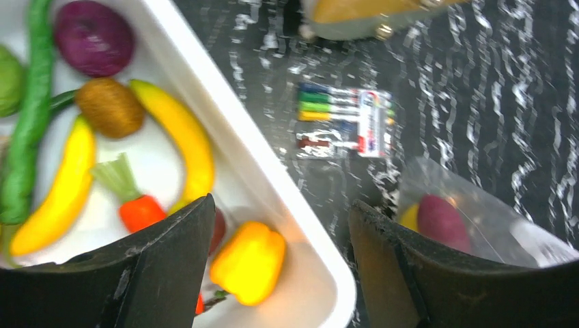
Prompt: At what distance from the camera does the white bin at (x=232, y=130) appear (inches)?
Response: 9.0in

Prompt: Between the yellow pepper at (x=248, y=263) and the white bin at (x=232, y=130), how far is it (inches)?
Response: 6.0in

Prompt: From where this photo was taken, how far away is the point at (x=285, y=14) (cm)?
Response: 39.0cm

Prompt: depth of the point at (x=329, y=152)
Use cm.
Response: 39.9cm

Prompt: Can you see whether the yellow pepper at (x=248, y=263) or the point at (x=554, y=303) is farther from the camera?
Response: the yellow pepper at (x=248, y=263)

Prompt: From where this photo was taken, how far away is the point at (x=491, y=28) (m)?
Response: 0.484m

